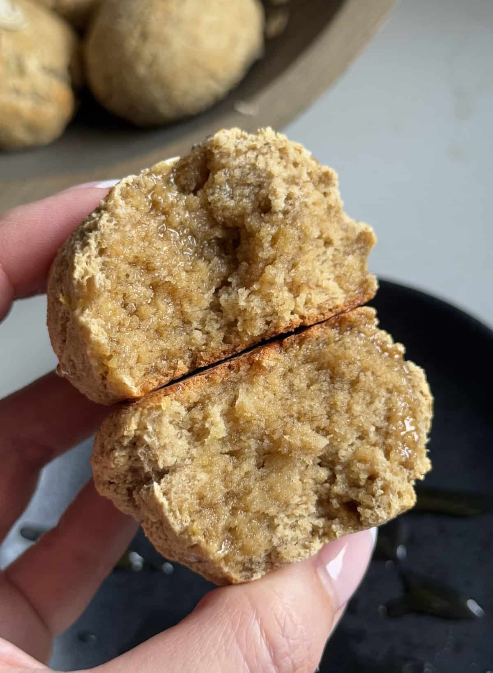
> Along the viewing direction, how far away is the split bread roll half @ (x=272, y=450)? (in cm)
17.4 centimetres
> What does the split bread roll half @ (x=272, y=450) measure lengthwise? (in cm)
6.3 centimetres
